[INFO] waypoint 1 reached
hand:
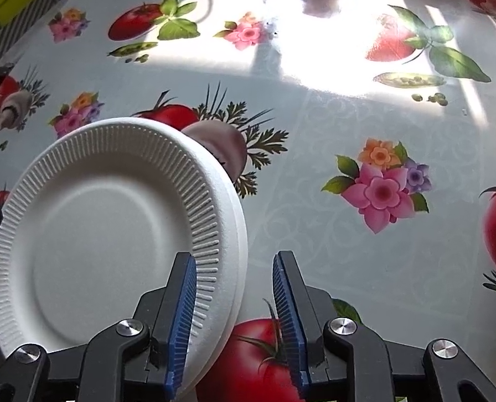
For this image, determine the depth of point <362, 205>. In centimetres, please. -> Depth: 17.7 cm.
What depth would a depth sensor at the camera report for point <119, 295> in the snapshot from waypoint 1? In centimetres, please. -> Looks like 16.6 cm.
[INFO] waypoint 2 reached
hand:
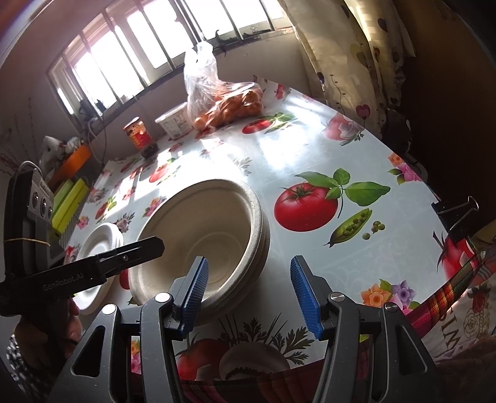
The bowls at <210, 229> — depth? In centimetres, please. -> Looks like 18.7 cm.
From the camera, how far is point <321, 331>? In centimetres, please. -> Roughly 6.3 cm from the viewpoint.
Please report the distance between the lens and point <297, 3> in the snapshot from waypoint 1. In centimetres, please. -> Looks like 27.3 cm.
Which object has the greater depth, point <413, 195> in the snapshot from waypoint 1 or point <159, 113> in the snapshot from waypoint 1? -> point <159, 113> in the snapshot from waypoint 1
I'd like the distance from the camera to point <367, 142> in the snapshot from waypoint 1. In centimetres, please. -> Roughly 19.3 cm from the viewpoint.
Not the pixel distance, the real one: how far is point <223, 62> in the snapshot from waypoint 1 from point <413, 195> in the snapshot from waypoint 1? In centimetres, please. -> Looks like 17.4 cm.
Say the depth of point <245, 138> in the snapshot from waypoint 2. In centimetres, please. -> Maybe 35.5 cm.
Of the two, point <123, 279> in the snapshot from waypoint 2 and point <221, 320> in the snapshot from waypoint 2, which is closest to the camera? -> Point <221, 320> in the snapshot from waypoint 2 is the nearer one.
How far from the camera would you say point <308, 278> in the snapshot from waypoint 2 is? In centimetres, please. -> Its depth is about 9.2 cm.
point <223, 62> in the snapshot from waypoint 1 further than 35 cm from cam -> Nope.
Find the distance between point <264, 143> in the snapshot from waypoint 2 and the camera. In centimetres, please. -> Point <264, 143> in the snapshot from waypoint 2 sits about 31.5 cm away.
